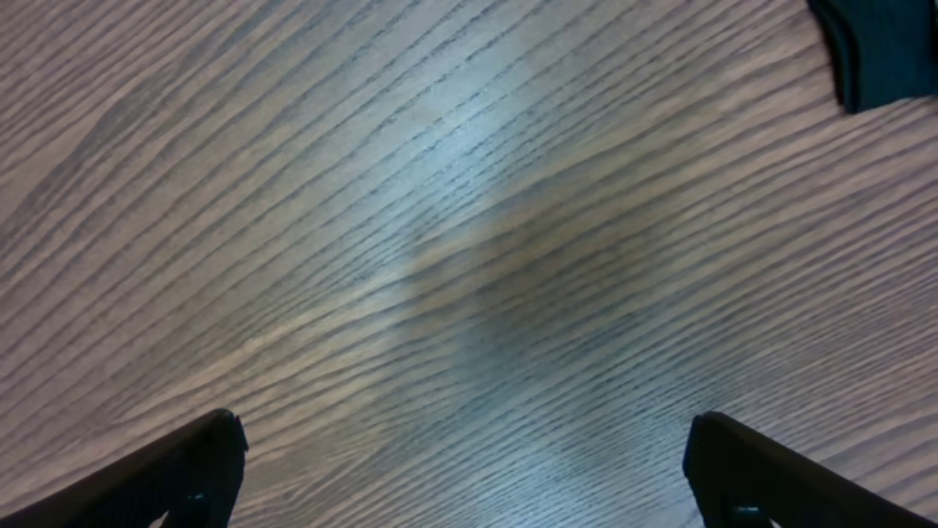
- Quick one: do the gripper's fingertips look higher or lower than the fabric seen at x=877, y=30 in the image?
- lower
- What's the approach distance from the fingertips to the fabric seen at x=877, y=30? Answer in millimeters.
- roughly 119 millimeters
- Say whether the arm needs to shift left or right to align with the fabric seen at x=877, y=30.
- right
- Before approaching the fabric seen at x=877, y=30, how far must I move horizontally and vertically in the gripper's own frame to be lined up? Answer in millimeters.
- 148 millimeters to the right, 77 millimeters up
